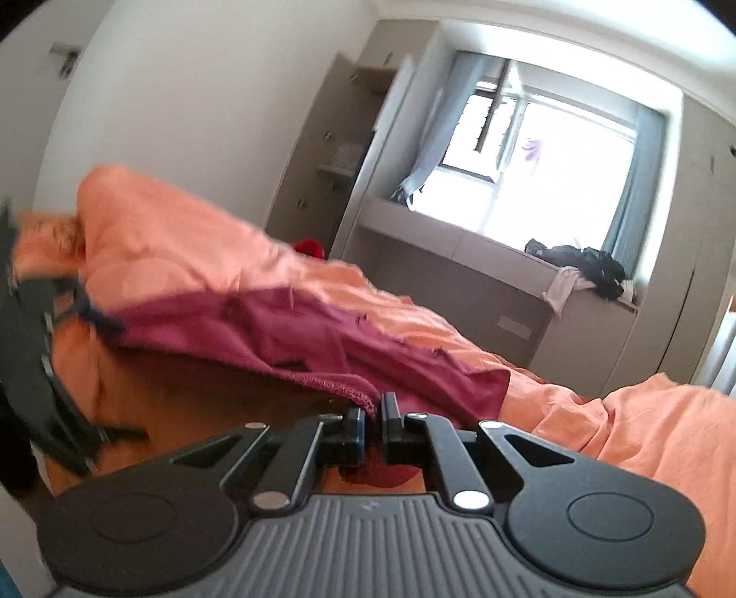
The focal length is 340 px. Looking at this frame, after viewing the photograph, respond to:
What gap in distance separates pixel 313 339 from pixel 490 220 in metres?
2.563

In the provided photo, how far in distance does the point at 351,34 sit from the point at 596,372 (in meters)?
2.930

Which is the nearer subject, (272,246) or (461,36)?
(272,246)

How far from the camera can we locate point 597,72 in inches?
63.40

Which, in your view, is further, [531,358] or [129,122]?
[531,358]

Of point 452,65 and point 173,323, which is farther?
point 452,65

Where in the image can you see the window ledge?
(506, 257)

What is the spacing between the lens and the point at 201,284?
1.787 ft

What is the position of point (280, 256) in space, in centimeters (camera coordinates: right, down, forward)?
(-29.1, -19.5, 103.5)

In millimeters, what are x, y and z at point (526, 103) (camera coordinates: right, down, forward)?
(1311, -1848, 2283)

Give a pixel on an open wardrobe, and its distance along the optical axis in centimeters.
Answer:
(340, 152), 248.0 centimeters

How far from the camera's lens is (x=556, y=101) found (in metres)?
2.060

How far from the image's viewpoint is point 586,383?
164.6cm

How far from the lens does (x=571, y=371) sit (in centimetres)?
168.6

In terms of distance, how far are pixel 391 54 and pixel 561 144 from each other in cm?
158.3

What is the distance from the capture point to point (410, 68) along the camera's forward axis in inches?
74.42

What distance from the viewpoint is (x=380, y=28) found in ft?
6.835

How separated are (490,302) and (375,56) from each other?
85.06 inches

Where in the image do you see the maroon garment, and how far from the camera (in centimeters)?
(294, 340), 35.5 centimeters

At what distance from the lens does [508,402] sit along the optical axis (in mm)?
467
